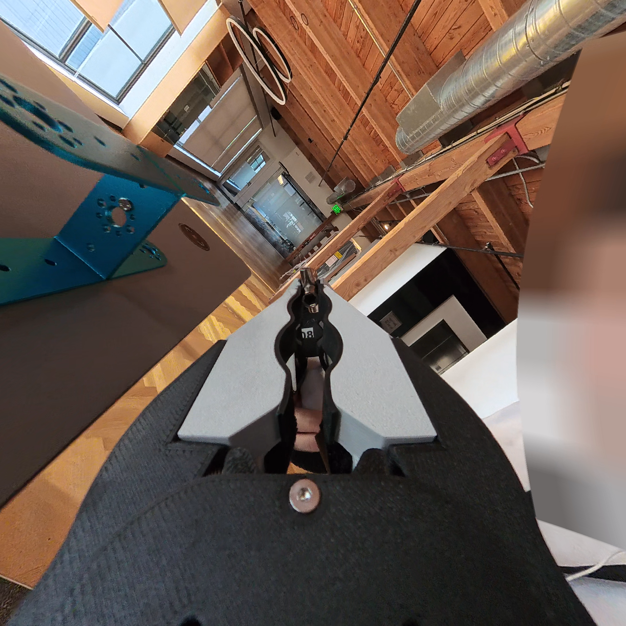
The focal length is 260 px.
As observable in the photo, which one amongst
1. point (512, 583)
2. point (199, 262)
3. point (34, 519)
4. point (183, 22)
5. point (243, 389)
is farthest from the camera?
point (183, 22)

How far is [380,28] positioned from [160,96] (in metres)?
4.07

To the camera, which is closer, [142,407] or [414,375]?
[414,375]

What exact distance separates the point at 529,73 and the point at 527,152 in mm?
801

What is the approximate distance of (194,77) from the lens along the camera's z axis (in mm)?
4721

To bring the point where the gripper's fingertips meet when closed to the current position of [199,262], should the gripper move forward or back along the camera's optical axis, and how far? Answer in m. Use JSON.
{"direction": "forward", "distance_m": 0.074}

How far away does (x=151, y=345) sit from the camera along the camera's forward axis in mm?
118

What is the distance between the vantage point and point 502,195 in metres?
3.23

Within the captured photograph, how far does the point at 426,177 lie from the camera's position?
11.011 ft

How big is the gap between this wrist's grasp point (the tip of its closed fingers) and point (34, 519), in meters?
1.32

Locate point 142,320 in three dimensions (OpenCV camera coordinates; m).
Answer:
(-0.080, 0.004, 0.124)

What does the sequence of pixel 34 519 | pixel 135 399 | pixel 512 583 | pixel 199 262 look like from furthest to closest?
1. pixel 135 399
2. pixel 34 519
3. pixel 199 262
4. pixel 512 583

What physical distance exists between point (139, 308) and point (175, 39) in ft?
21.96

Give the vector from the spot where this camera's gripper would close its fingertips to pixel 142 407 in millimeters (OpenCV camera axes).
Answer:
(-918, 523, 1263)

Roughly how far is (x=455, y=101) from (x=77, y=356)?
2.73 m

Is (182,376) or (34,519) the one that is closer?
(182,376)

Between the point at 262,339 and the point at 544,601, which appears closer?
the point at 544,601

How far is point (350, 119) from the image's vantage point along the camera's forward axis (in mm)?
4855

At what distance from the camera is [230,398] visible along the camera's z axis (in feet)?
0.24

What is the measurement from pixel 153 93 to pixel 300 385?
6585mm

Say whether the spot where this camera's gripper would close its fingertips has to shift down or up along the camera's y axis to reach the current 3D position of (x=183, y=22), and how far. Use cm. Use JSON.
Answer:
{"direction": "up", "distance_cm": 464.5}

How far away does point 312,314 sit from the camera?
8.39 inches

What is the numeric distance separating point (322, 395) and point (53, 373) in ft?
0.51

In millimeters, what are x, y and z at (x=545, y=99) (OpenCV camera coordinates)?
(1537, -1408, 1732)

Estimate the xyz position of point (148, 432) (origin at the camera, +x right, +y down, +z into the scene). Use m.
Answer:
(-0.041, 0.030, 0.066)

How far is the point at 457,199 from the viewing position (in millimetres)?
2086

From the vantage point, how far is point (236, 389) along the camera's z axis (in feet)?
0.25
